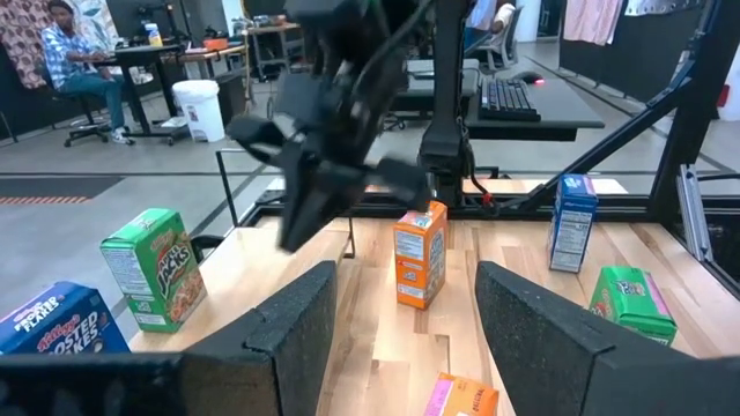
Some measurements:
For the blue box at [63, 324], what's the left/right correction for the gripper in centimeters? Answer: left: 24.5 centimeters
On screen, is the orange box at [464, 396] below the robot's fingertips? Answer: yes
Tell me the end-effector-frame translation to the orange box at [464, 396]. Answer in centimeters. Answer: right: 5.7 centimeters, down: 16.8 centimeters, forward: 11.6 centimeters
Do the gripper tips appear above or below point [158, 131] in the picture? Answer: below
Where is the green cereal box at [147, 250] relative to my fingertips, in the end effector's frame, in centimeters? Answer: left: 24.1 centimeters, down: 11.1 centimeters, forward: 24.5 centimeters
